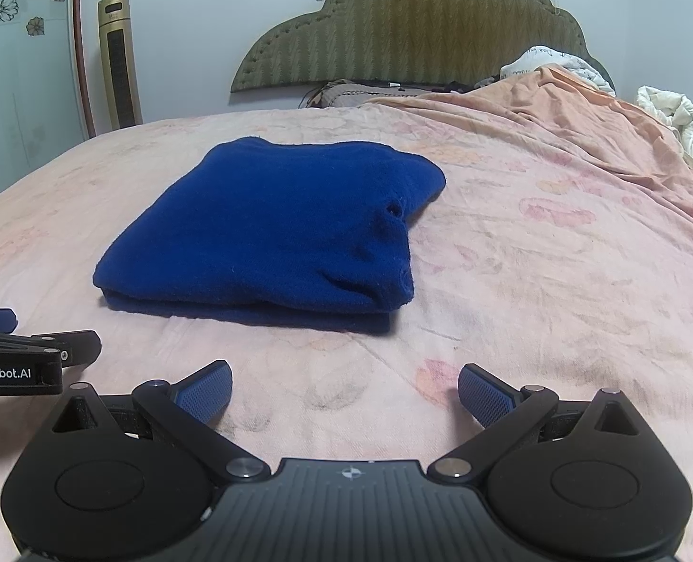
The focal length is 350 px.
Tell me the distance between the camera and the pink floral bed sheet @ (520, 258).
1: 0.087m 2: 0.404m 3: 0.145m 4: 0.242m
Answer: 4
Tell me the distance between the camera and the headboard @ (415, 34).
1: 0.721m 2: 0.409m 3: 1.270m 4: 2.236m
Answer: 3
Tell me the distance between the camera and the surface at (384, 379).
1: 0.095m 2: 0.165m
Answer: 2
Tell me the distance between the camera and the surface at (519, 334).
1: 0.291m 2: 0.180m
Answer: 2
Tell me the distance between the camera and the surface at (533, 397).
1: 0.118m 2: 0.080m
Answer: 2
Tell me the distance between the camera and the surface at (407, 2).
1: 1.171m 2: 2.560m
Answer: 1
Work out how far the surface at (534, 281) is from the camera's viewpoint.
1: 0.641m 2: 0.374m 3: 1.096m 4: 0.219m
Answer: 4
